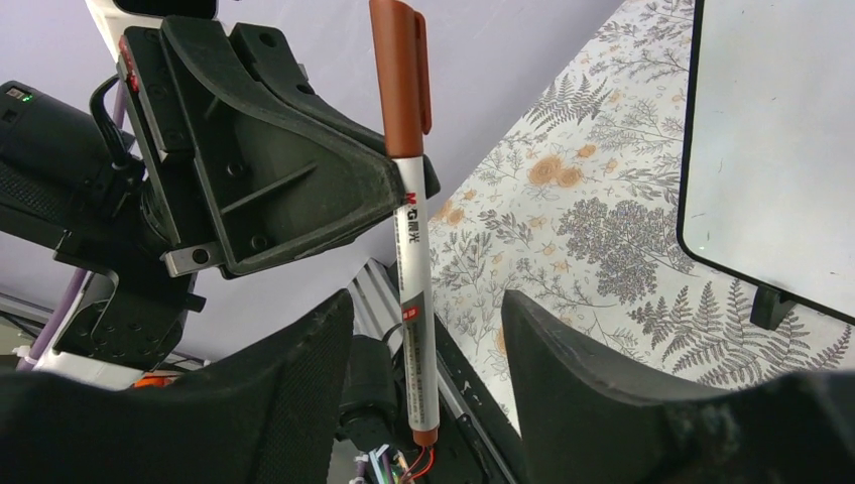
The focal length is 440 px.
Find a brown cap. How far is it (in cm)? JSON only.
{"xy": [396, 20], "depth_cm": 11.3}
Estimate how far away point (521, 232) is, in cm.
52.4
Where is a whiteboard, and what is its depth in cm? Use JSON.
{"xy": [767, 212], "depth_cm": 28.8}
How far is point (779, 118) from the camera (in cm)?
26.0
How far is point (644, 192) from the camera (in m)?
0.440
